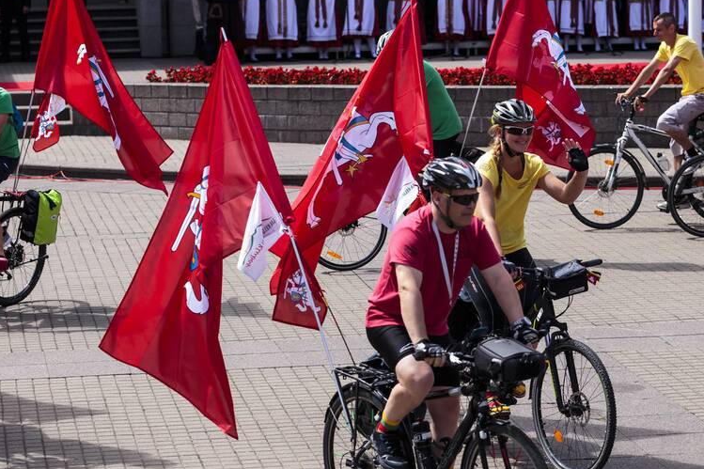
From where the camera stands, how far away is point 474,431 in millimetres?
6204

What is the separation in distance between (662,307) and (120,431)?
4.53 metres

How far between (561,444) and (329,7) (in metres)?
19.6

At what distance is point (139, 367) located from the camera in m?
7.48

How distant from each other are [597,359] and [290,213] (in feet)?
5.37

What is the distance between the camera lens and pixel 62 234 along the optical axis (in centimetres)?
1468

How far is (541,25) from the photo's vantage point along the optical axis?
1265cm

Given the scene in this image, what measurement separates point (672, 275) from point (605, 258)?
86cm

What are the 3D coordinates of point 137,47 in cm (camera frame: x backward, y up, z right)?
(-2866, 339, -389)

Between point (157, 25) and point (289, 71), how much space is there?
28.4 feet

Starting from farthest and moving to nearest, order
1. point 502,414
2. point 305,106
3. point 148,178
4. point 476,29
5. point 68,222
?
point 476,29
point 305,106
point 68,222
point 148,178
point 502,414

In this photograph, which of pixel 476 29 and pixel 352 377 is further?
pixel 476 29

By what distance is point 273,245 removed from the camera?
781 cm

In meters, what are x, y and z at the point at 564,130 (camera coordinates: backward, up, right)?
(-12.52, 0.83, 1.69)

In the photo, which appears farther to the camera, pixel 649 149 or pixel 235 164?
pixel 649 149

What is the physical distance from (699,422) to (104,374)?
11.8ft

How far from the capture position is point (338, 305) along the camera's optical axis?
11555 mm

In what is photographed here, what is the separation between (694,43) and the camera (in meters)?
14.9

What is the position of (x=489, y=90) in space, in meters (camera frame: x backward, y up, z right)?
(-19.16, 1.75, 1.67)

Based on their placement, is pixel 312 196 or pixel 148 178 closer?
pixel 312 196

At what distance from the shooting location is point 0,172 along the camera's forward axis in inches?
489

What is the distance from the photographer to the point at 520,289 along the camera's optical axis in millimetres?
8076

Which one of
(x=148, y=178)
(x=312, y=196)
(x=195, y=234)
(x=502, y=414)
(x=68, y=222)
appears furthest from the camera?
(x=68, y=222)
